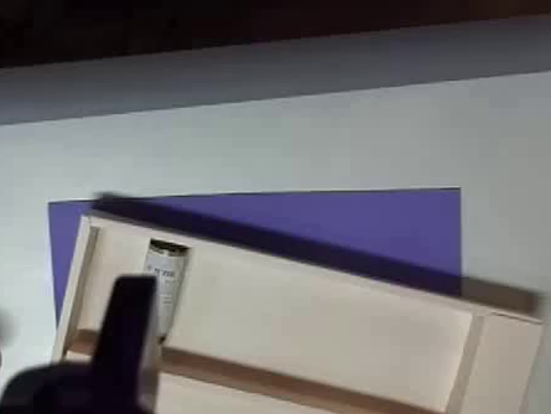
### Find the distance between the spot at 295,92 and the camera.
About 55.6 cm

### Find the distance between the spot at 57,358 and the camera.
About 57.1 cm

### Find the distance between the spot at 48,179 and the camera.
About 56.0 cm

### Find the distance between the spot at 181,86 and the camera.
About 55.6 cm

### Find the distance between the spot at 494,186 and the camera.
About 56.5 cm

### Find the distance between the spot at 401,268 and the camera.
About 57.2 cm

